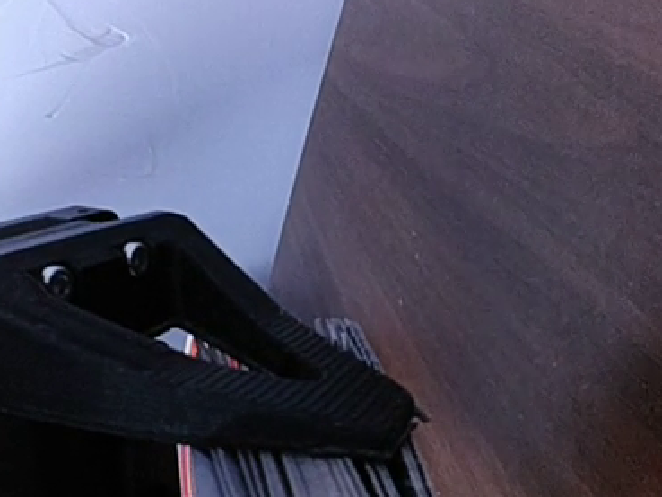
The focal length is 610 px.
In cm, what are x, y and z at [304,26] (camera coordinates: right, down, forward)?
(-1.9, -15.4, 40.4)

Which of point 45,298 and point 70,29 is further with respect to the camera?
point 70,29

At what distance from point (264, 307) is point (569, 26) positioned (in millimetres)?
111

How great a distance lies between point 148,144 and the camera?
0.430 m

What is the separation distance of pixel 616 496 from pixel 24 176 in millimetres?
438

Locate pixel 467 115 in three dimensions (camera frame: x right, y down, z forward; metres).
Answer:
(0.045, -0.045, 0.198)

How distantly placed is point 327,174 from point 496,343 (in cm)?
18.0

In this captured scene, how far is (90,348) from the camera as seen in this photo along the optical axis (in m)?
0.089

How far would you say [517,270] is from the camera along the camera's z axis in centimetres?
16.3

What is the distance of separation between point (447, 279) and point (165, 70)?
291 millimetres

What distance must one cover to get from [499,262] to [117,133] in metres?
0.335

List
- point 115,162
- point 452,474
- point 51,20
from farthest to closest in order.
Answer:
1. point 115,162
2. point 51,20
3. point 452,474

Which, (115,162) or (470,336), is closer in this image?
(470,336)

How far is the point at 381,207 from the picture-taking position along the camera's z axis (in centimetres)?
25.7

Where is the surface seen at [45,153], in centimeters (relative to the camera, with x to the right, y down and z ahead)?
(-21.2, -7.2, 41.6)

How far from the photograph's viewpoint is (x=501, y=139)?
178mm

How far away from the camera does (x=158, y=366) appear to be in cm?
9.0

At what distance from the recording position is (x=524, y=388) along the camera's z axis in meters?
0.153

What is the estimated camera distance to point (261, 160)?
1.490ft

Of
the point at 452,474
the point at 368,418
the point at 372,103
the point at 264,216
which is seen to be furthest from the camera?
the point at 264,216

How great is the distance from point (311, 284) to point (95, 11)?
23.8cm

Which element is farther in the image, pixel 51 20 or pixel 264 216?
pixel 264 216

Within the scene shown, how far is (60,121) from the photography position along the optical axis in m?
0.406
